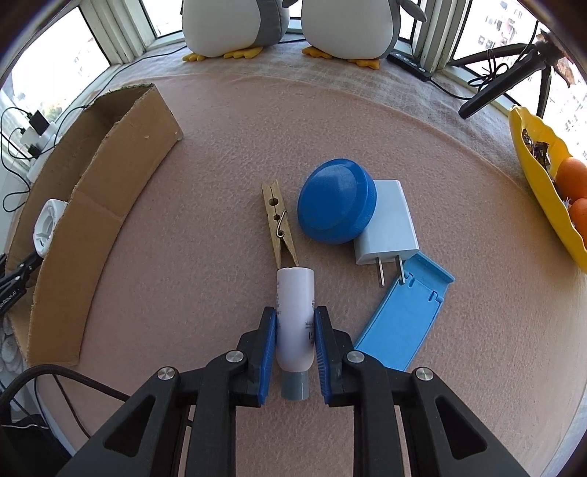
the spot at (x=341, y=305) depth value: 128 mm
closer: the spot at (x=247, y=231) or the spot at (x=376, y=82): the spot at (x=247, y=231)
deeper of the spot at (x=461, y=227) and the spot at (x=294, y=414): the spot at (x=461, y=227)
